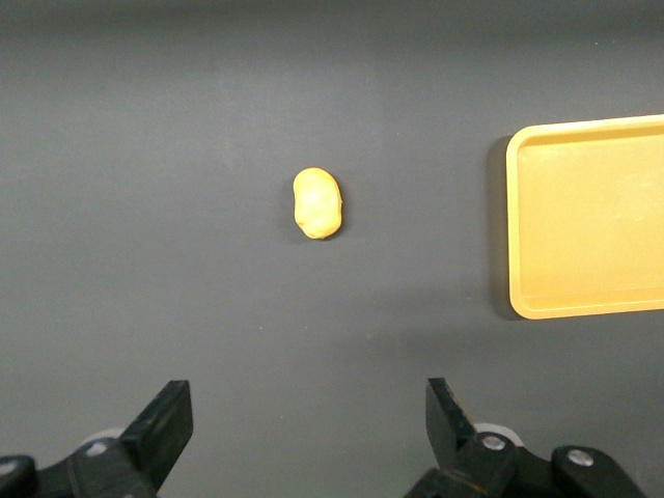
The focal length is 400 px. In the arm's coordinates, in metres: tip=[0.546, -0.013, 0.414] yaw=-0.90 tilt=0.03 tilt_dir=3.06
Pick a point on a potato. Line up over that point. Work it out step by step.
Potato: at (316, 192)
Where the gripper would land: (334, 264)
Gap right in the image ≈ -0.019 m
Gap up in the image ≈ 0.101 m
Image right, in the arm's axes = (cos(yaw), sin(yaw)) = (cos(-0.90), sin(-0.90)) = (0.622, -0.783)
Image up, in the arm's axes = (-sin(yaw), cos(yaw)) = (0.783, 0.622)
Move = gap right × image right + gap up × image up = -0.019 × (0.622, -0.783) + 0.101 × (0.783, 0.622) = (0.067, 0.078) m
Target = tip + move = (0.546, -0.013) + (0.067, 0.078) = (0.613, 0.065) m
Distance to move = √(0.067² + 0.078²) = 0.103 m
Lined up before the move (within 0.02 m)? 0.103 ≥ 0.02, so no
